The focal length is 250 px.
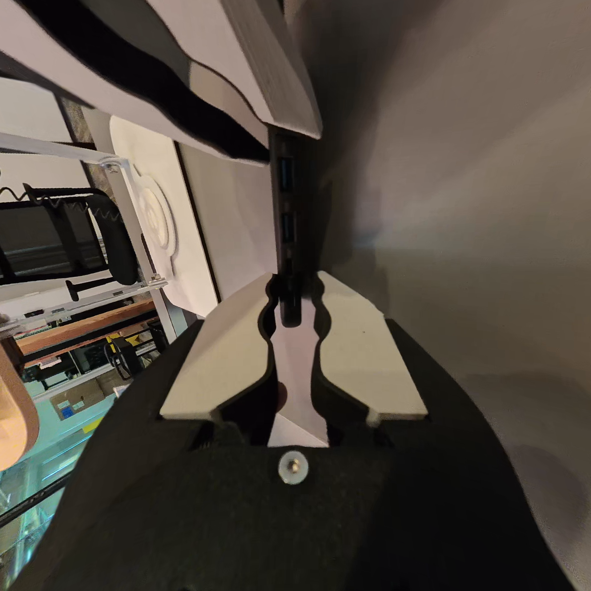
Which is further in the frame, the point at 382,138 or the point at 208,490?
the point at 382,138

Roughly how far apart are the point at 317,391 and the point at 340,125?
0.109 meters

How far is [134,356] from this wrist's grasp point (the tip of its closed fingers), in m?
2.029

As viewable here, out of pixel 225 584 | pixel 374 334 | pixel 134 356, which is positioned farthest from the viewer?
pixel 134 356

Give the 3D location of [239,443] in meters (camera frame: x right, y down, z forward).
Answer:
(-0.013, 0.033, 0.056)

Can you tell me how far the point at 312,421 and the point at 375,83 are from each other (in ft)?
0.710

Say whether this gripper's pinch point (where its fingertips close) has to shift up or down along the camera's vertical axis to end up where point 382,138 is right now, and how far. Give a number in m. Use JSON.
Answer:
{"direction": "up", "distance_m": 0.051}

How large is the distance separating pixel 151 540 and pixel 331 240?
122 mm

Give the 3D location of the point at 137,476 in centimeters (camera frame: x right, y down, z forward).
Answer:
(-3.2, 3.7, 5.1)

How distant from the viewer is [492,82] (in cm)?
7.3

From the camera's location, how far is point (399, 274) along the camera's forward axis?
11.2 cm

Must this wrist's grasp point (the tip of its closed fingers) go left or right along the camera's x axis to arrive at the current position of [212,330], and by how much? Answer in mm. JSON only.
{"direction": "left", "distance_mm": 30}

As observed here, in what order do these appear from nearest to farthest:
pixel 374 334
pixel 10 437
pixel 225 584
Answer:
pixel 225 584 → pixel 374 334 → pixel 10 437

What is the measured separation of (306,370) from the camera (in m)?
0.188

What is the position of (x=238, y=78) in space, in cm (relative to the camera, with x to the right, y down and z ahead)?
(-1.6, -6.1, 6.9)

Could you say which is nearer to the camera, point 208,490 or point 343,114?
point 208,490

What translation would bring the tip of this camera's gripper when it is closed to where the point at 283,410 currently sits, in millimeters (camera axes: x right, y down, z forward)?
(-12, 119, 92)

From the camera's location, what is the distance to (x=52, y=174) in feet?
10.411

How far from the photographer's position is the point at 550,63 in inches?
2.55

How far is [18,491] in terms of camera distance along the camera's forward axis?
3783 millimetres

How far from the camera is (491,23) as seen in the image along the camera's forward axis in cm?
6.9

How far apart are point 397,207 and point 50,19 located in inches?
4.65

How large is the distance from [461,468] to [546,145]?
88mm

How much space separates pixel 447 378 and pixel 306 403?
0.151m

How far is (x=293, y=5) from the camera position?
0.104m

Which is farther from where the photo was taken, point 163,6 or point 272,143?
point 272,143

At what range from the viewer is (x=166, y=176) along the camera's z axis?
228 millimetres
